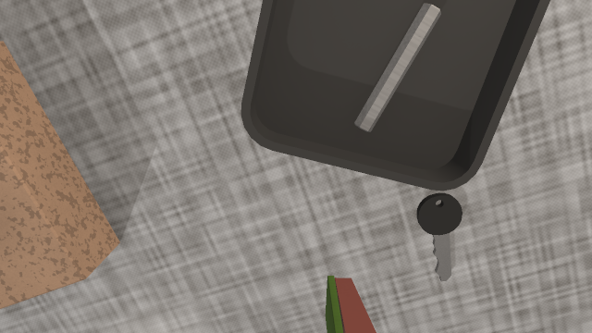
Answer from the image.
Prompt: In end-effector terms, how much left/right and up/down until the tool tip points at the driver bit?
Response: right 8.9 cm; up 6.8 cm

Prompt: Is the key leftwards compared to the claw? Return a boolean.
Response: false

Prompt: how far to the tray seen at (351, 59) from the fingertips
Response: approx. 12.2 cm

